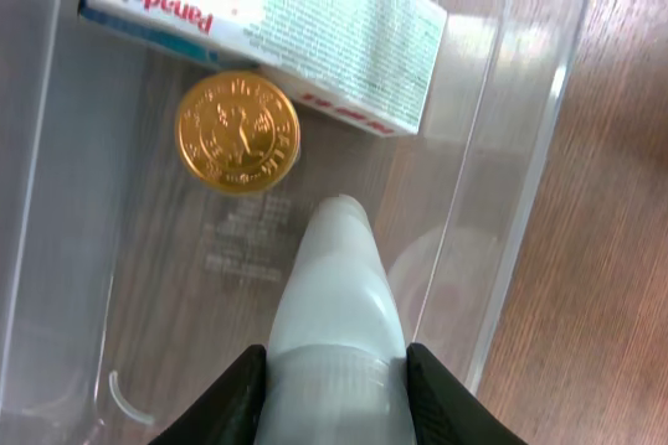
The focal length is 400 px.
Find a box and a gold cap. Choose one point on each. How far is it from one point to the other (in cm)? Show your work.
Box: pixel (315, 42), depth ≈ 13.0 cm
Gold cap: pixel (237, 132), depth ≈ 12.7 cm
Gap across the image ≈ 3.9 cm
Depth gap = 13.0 − 12.7 = 0.3 cm
Straight-line distance = √(gap across the image² + depth gap²) = √(3.9² + 0.3²) = 3.9 cm
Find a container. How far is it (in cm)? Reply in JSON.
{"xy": [507, 185], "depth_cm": 20.3}
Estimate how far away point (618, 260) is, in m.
0.22
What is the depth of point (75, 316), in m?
0.19
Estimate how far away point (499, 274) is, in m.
0.21
